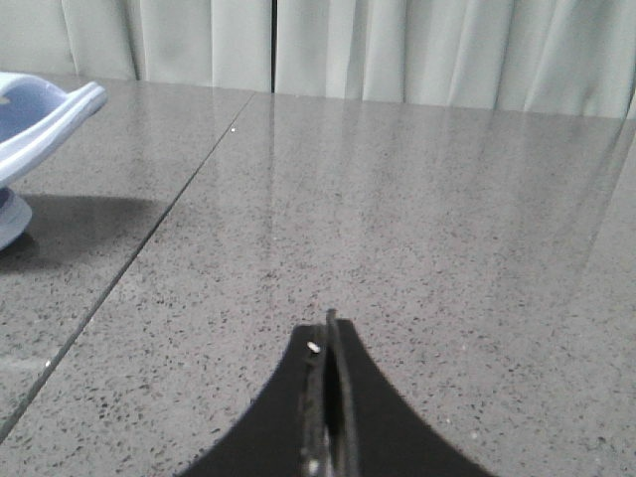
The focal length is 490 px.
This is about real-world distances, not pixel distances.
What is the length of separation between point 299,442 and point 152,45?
74.5 cm

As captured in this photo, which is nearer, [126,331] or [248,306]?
[126,331]

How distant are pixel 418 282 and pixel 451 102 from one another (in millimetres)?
496

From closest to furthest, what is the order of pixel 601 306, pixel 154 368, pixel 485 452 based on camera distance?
pixel 485 452 → pixel 154 368 → pixel 601 306

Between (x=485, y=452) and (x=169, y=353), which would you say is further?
(x=169, y=353)

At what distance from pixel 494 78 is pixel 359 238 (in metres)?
0.476

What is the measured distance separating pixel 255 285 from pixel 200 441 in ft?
0.345

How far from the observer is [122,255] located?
0.978 ft

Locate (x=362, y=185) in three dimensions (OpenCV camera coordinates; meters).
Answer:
(0.041, -0.036, 0.427)

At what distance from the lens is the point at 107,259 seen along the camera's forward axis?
0.294 m

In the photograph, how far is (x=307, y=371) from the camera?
0.090 m

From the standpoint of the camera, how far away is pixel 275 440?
2.71 inches

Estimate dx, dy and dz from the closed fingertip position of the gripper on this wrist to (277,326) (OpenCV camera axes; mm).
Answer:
(-22, 19, 132)

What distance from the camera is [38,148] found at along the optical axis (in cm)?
25.3

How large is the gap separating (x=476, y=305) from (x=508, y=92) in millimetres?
533

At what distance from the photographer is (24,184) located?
0.382 meters

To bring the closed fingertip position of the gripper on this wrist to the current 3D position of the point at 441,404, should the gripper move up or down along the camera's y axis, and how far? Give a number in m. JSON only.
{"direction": "down", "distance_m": 0.044}

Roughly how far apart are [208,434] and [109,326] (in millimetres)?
84

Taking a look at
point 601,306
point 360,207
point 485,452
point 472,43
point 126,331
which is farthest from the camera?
point 472,43

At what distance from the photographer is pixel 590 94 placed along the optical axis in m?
0.708

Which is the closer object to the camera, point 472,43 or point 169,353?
point 169,353

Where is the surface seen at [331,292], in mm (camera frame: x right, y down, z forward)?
(9, 37, 277)

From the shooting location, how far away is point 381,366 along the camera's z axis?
22.8 cm

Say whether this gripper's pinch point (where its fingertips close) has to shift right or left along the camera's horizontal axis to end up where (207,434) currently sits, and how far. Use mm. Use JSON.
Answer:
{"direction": "left", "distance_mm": 44}

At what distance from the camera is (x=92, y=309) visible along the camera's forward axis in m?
0.252

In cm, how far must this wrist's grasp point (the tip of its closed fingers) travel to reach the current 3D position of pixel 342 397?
3.6

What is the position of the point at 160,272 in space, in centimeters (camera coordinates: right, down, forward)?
(-8.9, 2.7, 28.4)
